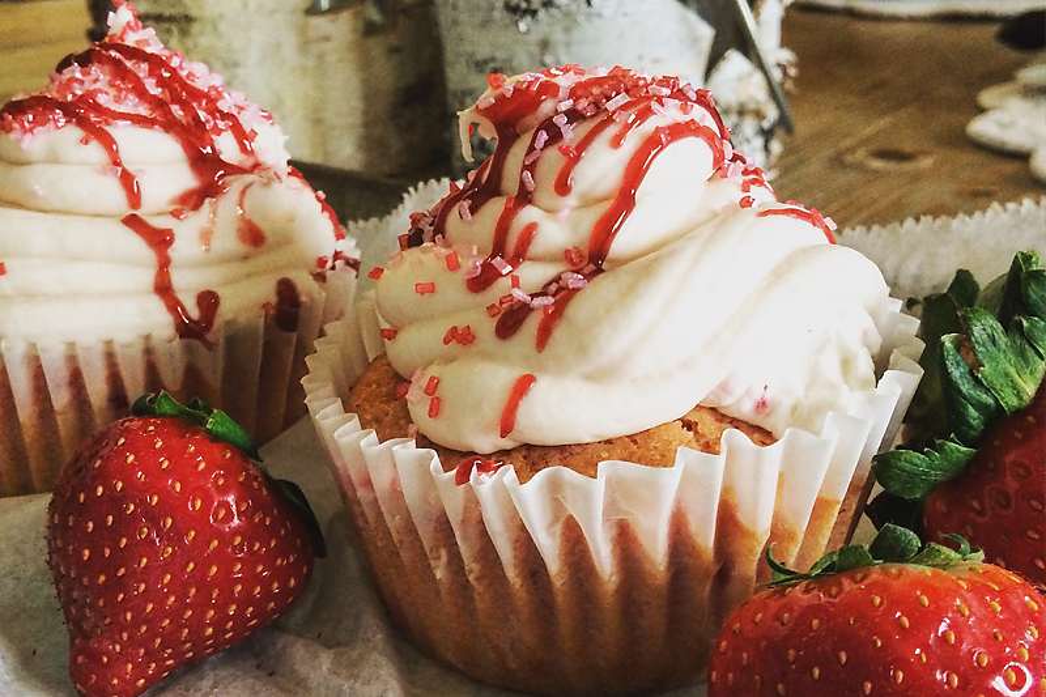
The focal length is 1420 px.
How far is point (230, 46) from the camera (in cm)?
26.9
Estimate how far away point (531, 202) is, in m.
0.170
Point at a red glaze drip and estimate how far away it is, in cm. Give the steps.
Pixel: (168, 288)
Edge pixels: (136, 213), (208, 344)
Apparent size = √((208 - 136)² + (344 - 213)²) = 149 px
Real size ≈ 2.1 cm
Depth = focal length · real size / apparent size = 1420 · 2.1 / 149 = 20.0 cm
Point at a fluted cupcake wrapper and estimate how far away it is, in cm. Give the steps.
Pixel: (591, 538)
Edge pixels: (366, 548), (858, 511)
Apparent size = √((858 - 366)² + (548 - 511)²) = 493 px
Real size ≈ 5.9 cm
Depth = focal length · real size / apparent size = 1420 · 5.9 / 493 = 17.0 cm
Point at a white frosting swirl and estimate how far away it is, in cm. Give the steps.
Pixel: (640, 297)
Edge pixels: (385, 270), (887, 293)
Apparent size = √((887 - 385)² + (293 - 270)²) = 503 px
Real size ≈ 5.8 cm
Depth = focal length · real size / apparent size = 1420 · 5.8 / 503 = 16.4 cm
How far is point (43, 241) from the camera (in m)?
0.197
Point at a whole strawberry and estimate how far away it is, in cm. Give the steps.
Pixel: (168, 545)
Edge pixels: (102, 695), (225, 417)
Apparent size = √((225 - 102)² + (695 - 417)²) = 304 px
Real size ≈ 3.6 cm
Depth = focal length · real size / apparent size = 1420 · 3.6 / 304 = 16.8 cm
